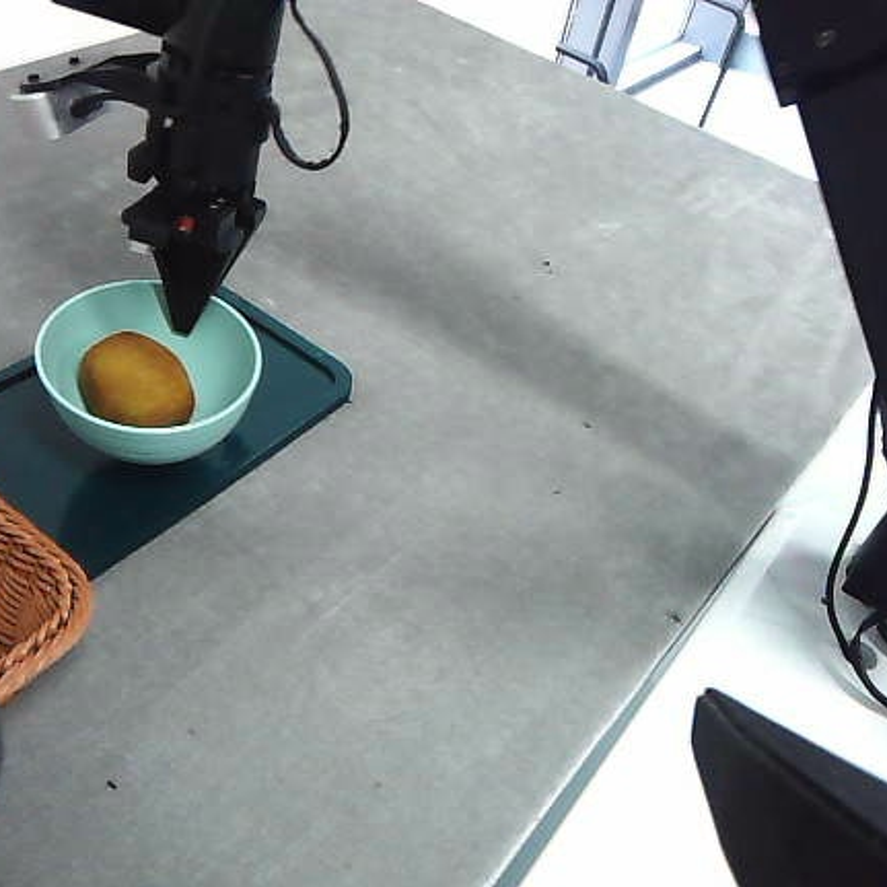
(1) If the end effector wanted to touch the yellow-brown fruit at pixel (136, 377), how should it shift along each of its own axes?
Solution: 12.4 centimetres to the left, 5.3 centimetres down, 42.2 centimetres forward
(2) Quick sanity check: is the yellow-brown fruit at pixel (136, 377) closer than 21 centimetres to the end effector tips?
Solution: no
